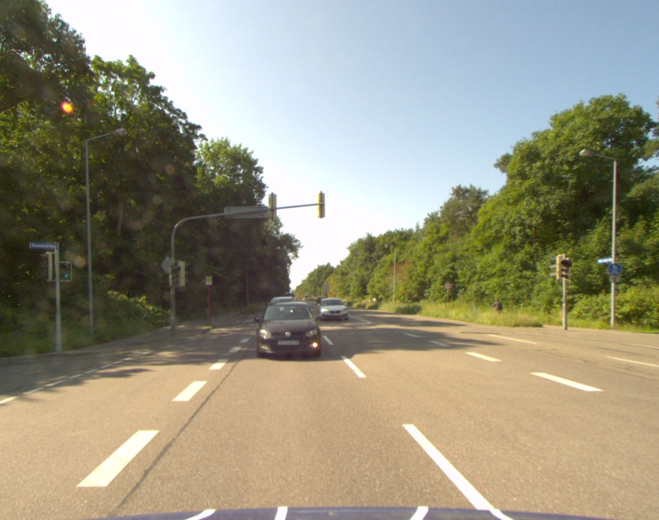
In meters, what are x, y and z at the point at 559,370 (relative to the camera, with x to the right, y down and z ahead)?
(4.83, 2.41, 9.32)

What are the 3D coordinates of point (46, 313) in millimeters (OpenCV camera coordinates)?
(-14959, 2790, 20054)

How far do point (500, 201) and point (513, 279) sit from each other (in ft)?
38.0

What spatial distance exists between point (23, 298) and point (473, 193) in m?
43.9

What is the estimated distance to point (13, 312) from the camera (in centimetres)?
1704

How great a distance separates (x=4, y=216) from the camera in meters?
18.4

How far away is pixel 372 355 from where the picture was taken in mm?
11618

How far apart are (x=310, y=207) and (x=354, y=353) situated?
29.6ft

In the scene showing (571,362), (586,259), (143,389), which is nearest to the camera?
(143,389)

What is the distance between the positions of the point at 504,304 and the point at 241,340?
66.3 ft

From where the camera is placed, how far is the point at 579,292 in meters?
26.2

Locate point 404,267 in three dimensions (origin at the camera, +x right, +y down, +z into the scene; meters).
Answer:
(10.04, 1.30, 60.20)

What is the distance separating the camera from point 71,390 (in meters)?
7.15

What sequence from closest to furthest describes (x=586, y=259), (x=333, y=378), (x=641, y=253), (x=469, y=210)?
(x=333, y=378), (x=641, y=253), (x=586, y=259), (x=469, y=210)

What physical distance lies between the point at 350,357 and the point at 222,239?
39789 mm

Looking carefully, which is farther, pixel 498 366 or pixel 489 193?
pixel 489 193

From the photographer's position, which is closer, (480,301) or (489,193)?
(480,301)

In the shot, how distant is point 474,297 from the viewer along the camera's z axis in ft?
130

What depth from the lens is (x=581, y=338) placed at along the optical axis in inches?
668

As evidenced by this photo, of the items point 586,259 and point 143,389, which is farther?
point 586,259

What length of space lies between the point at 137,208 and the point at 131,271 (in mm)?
6164

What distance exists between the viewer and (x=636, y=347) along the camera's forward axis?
46.9 feet

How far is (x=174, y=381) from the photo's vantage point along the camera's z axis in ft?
26.5
